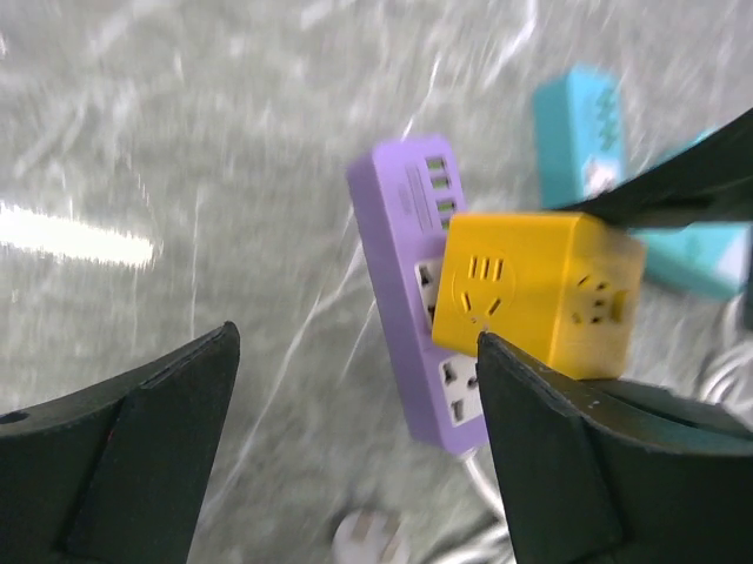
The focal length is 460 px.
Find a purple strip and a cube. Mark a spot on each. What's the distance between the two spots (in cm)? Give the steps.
Purple strip: at (400, 295), depth: about 22.6 cm
Cube: at (535, 288), depth: about 16.1 cm
Offset across the image: about 4.4 cm
Depth offset = 22.6 - 16.1 = 6.5 cm
Straight-line distance = sqrt(offset across the image^2 + depth offset^2) = sqrt(4.4^2 + 6.5^2) = 7.8 cm
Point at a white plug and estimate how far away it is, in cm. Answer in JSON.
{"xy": [371, 539], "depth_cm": 21.5}
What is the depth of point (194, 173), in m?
0.206
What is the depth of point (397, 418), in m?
0.246
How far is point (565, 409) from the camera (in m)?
0.085
